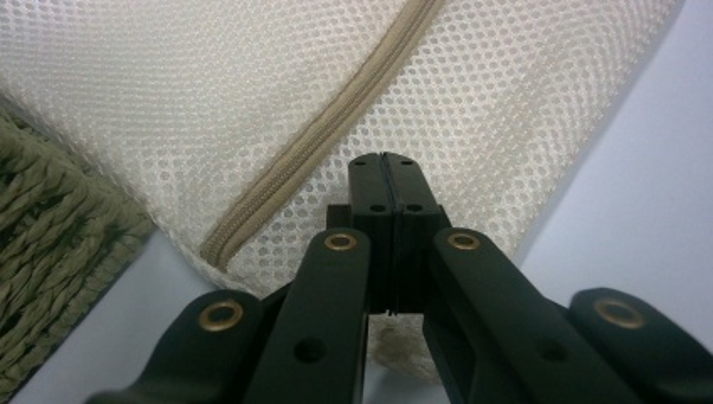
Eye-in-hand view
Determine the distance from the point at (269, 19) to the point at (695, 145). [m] About 0.15m.
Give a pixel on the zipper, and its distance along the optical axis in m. (337, 127), 0.11m
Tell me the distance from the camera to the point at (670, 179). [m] About 0.12m.
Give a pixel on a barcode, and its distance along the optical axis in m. Not in frame.
